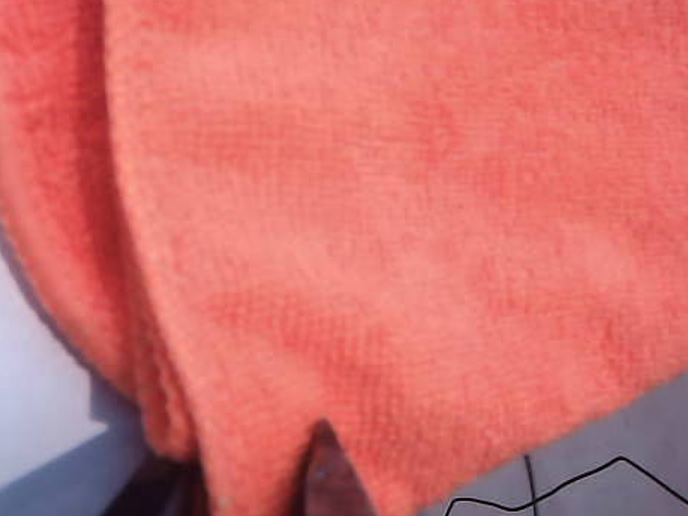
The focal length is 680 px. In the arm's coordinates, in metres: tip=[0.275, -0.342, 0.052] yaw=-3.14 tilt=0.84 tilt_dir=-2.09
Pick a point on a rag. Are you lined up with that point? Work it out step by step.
Rag: pixel (429, 144)
Spot straight below the gripper: (255, 447)
Gap right in the image ≈ 0.035 m
Gap up in the image ≈ 0.050 m
Image right, in the arm's axes = (cos(yaw), sin(yaw)) = (cos(-3.14), sin(-3.14)) = (-1.000, -0.002)
Image up, in the arm's axes = (-sin(yaw), cos(yaw)) = (0.002, -1.000)
Move = gap right · image right + gap up · image up = 0.035 · (-1.000, -0.002) + 0.050 · (0.002, -1.000) = (-0.035, -0.050) m
Goal = tip + move = (0.275, -0.342) + (-0.035, -0.050) = (0.240, -0.392) m
Length of the move = √((-0.035)² + (-0.050)²) = 0.061 m
Lined up (within 0.02 m)? 0.061 ≥ 0.02, so no
